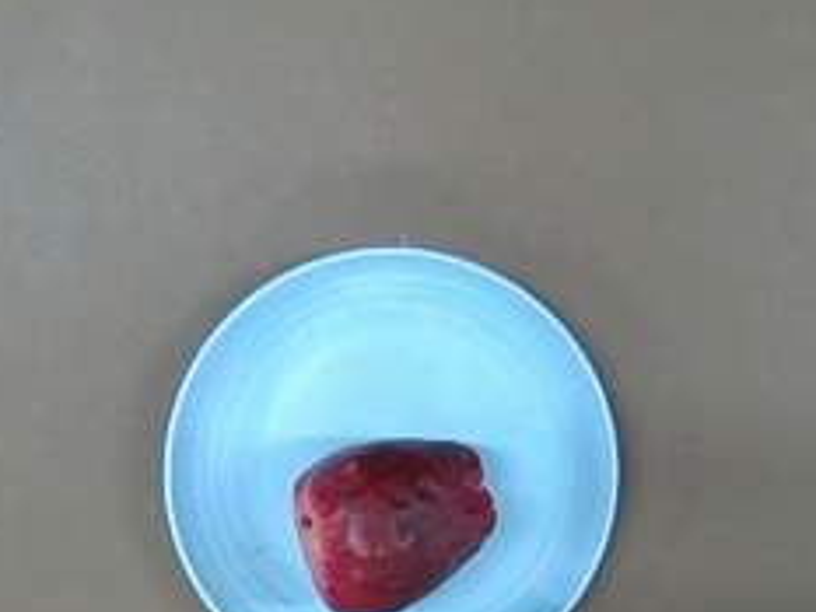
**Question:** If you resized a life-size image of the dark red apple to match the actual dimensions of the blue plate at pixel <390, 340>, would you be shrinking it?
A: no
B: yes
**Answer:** A

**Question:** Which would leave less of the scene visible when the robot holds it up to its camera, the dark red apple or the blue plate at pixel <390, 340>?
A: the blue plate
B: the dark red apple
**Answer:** A

